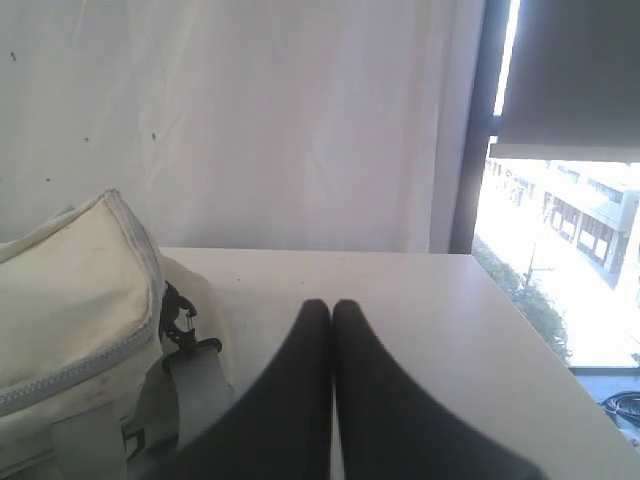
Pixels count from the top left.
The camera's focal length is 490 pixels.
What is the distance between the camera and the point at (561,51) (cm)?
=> 100.9cm
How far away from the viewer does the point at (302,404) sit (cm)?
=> 7.5cm
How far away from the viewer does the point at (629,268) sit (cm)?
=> 153.5cm
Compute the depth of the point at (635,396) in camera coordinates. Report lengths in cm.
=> 148.0cm
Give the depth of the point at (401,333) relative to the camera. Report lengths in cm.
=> 55.1cm
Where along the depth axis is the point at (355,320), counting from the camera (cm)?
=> 10.4cm
